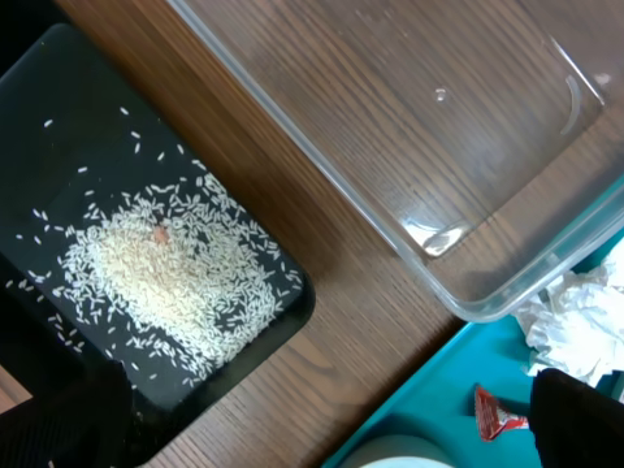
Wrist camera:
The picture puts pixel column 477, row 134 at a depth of 28 cm.
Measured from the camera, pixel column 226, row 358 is 31 cm away.
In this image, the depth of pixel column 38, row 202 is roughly 30 cm.
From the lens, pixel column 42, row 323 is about 31 cm away.
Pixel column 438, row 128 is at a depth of 28 cm.
